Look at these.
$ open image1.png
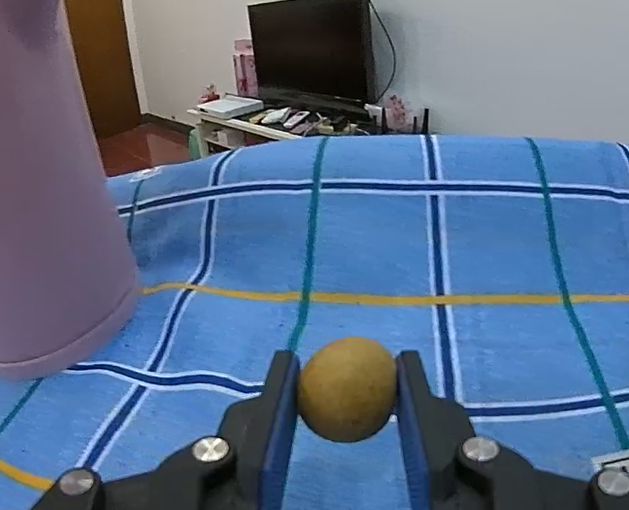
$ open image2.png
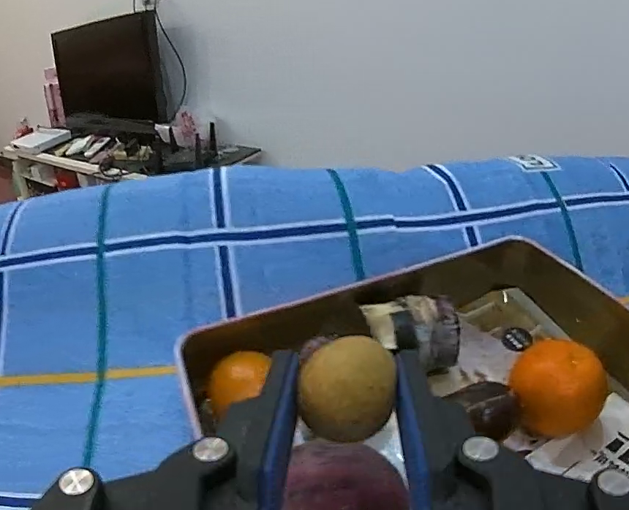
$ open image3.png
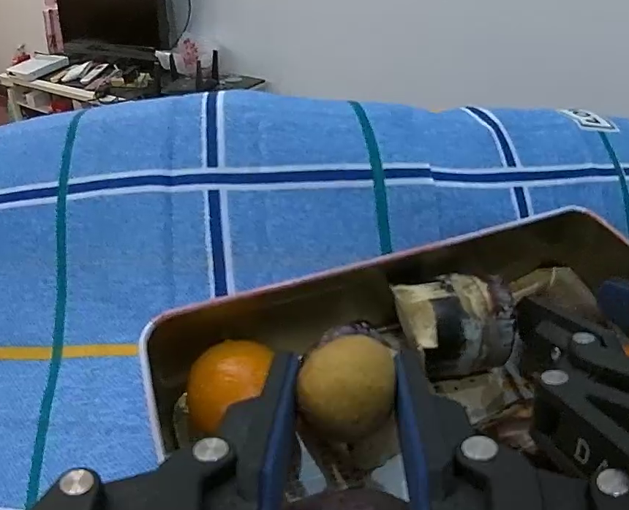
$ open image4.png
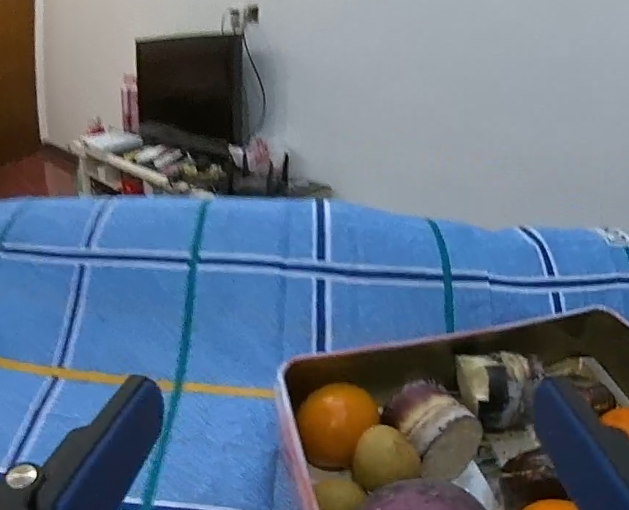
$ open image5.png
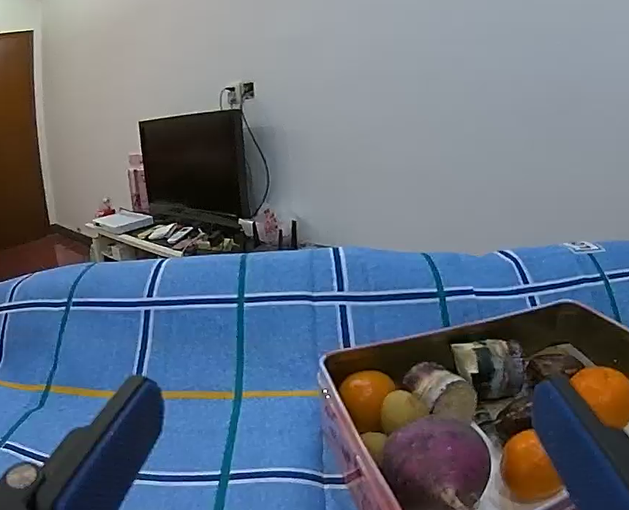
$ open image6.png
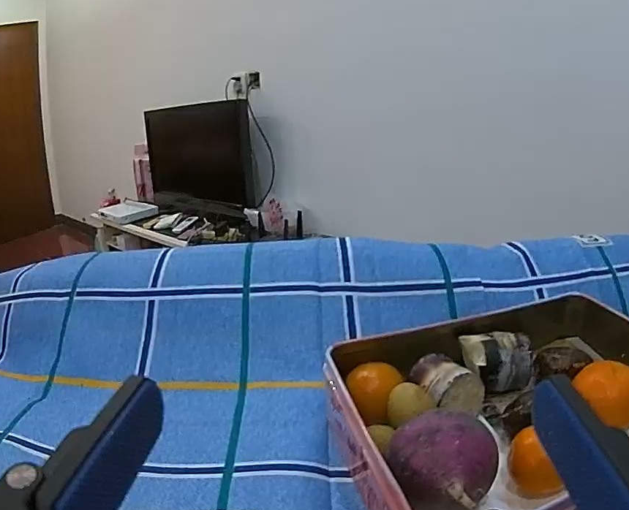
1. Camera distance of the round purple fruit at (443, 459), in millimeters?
It's about 167 mm away.
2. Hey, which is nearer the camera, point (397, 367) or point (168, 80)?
Point (397, 367) sits closer.
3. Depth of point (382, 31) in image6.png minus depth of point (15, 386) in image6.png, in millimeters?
by 1062 mm
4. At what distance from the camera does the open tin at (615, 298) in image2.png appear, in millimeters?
Around 187 mm.
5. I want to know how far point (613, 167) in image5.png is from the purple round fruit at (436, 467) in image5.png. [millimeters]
roughly 1169 mm
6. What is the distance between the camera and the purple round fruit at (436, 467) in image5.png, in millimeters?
169 mm.
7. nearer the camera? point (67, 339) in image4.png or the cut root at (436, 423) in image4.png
The closer one is the cut root at (436, 423) in image4.png.
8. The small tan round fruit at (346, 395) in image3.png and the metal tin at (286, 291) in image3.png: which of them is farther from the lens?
the metal tin
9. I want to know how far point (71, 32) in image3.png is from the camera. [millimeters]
Estimated at 1653 mm.
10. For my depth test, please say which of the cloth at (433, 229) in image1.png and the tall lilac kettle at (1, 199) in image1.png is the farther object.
The cloth is deeper.
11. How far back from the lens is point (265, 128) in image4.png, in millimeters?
Its depth is about 1735 mm.
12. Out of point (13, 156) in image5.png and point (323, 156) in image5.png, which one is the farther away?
It would be point (13, 156) in image5.png.
